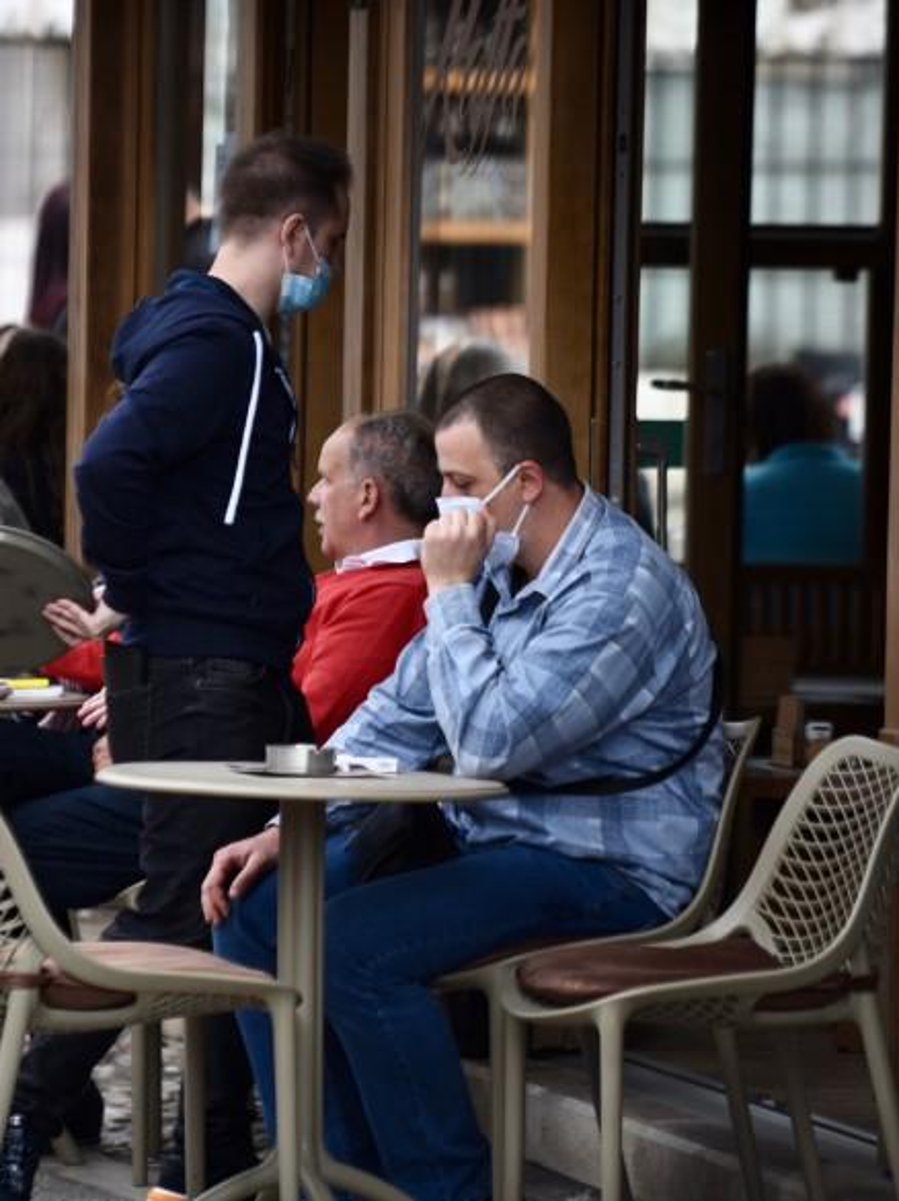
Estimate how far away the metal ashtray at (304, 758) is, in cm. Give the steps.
Edges: (264, 760), (336, 760)
Actual size ≈ 10.7 cm
Size in the image = 336 − 264 = 72 px
Focal length ≈ 6890 px
Distance = focal length × actual size / size in the image = 6890 × 10.7 / 72 = 1023.9 cm
